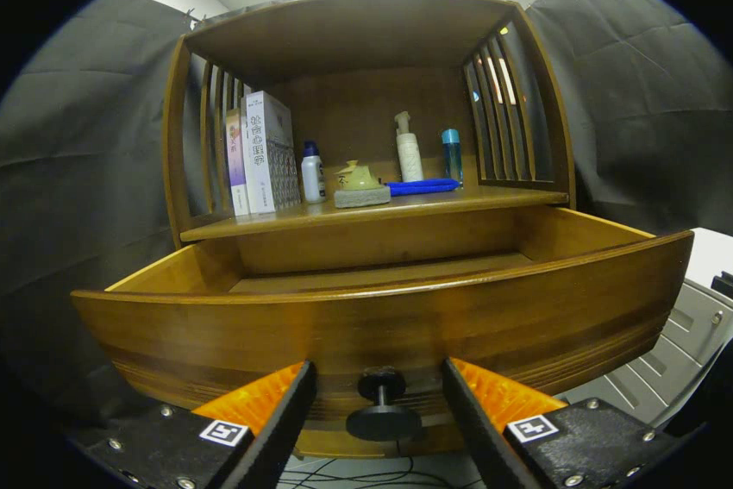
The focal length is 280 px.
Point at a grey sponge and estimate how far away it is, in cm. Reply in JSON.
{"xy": [356, 197], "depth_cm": 35.5}
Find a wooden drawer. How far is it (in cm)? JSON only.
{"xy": [529, 291], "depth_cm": 13.1}
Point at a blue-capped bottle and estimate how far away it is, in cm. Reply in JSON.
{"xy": [453, 154], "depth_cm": 52.3}
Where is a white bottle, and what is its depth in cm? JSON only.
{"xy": [406, 140], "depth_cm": 53.1}
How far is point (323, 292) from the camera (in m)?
0.134
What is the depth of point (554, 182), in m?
0.328
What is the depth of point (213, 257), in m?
0.359
